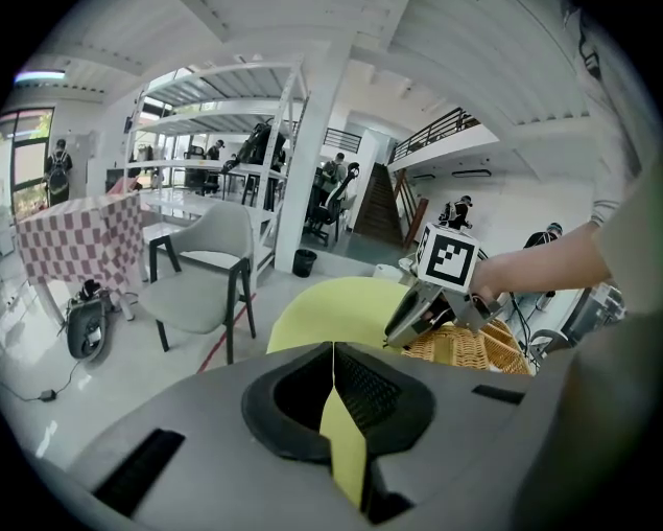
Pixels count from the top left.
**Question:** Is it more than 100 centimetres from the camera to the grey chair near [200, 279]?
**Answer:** No

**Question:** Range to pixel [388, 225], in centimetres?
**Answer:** Roughly 387 centimetres

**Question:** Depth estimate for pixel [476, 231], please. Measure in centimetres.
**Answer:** Roughly 271 centimetres

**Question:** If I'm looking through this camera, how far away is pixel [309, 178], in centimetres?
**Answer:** Roughly 138 centimetres

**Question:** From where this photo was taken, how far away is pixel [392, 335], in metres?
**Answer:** Roughly 0.23 metres

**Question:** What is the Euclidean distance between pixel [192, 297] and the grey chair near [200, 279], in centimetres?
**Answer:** Roughly 14 centimetres

